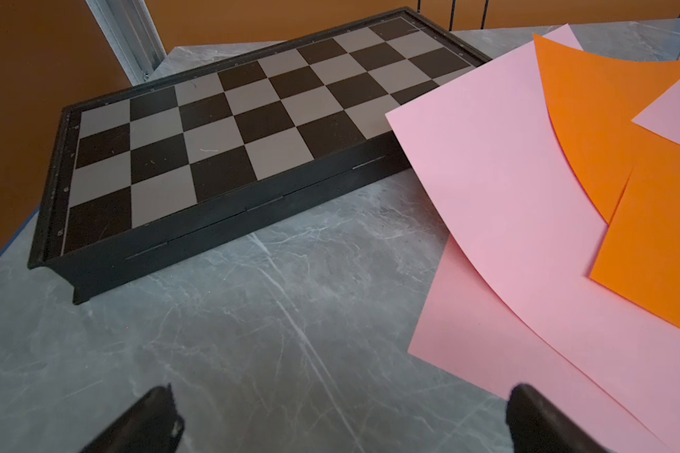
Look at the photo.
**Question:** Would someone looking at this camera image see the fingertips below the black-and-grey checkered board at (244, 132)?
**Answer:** Yes

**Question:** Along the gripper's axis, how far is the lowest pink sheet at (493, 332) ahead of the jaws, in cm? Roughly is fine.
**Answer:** Approximately 6 cm

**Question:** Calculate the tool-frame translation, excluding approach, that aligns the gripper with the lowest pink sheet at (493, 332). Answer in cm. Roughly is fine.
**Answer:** 7 cm to the right, 4 cm down

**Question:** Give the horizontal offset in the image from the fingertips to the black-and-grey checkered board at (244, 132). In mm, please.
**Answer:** 65 mm to the left

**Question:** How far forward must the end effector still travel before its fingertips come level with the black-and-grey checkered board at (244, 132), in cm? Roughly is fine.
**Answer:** Approximately 16 cm

